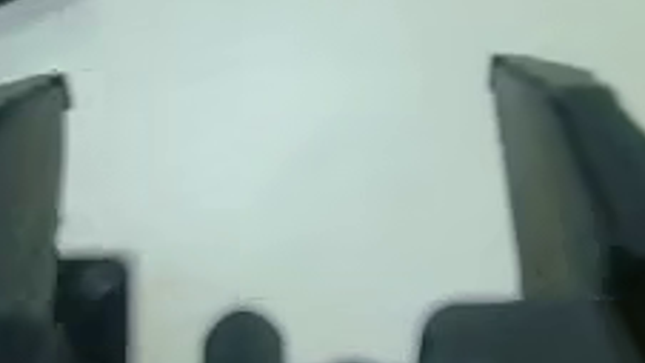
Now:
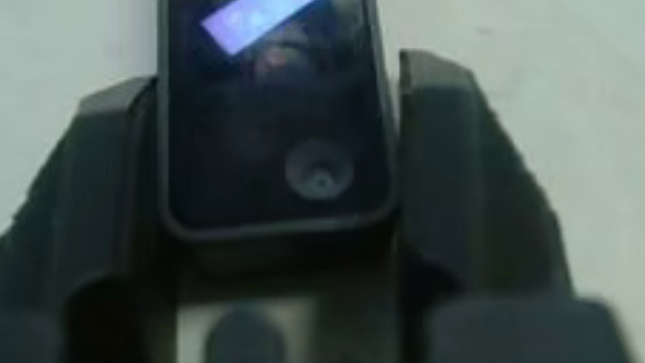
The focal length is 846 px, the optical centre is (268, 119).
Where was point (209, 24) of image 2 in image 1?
out of view
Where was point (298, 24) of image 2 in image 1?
out of view
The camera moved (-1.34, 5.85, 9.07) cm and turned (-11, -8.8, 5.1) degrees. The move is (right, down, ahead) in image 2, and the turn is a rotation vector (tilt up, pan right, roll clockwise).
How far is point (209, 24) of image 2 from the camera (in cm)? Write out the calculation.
In image 1: out of view, so can't triangulate
Depth ≈ 10.7 cm
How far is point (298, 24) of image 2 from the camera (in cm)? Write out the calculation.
In image 1: out of view, so can't triangulate
Depth ≈ 10.6 cm
